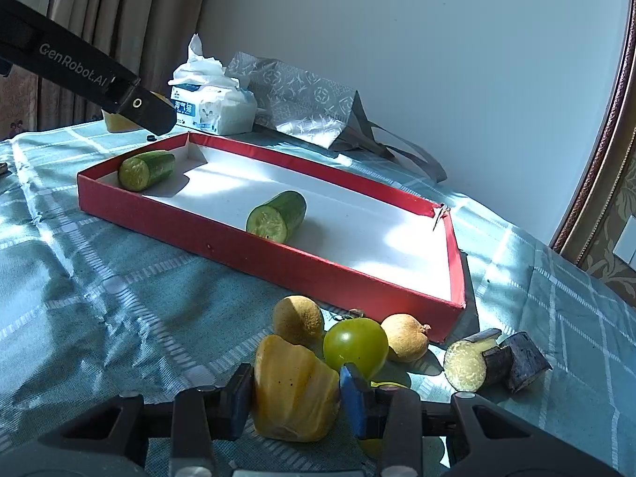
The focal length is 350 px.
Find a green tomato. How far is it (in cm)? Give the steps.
Location: (355, 344)
Edge pixels: (325, 335), (386, 356)
Size in the image = √((386 - 325)² + (356 - 335)²) = 65 px
Actual size ≈ 3.4 cm
Distance from the camera = focal length × actual size / size in the image = 350 × 3.4 / 65 = 18.3 cm
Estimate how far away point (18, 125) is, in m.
0.660
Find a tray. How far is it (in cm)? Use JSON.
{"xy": [281, 262], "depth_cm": 22.5}
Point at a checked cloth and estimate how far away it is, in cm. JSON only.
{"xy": [66, 281], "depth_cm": 19.2}
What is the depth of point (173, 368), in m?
0.165
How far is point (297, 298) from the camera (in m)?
0.196
